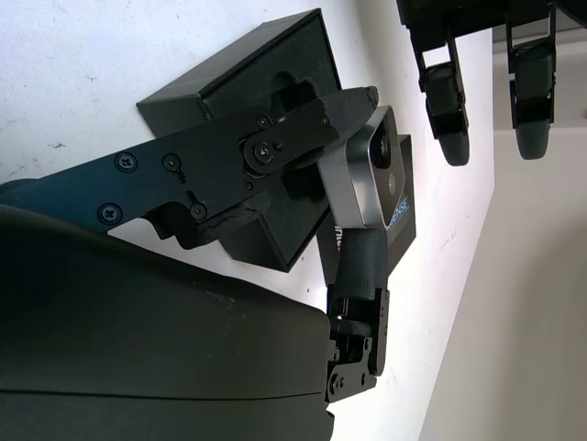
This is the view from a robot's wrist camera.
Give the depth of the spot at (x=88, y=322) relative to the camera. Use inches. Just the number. 2.0
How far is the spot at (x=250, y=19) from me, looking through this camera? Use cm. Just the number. 16.8
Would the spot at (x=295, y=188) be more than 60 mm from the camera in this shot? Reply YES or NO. YES
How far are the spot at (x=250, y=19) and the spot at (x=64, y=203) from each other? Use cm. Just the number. 14.2
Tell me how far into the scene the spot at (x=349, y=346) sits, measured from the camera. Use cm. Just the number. 12.0
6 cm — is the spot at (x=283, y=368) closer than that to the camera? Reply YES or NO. NO
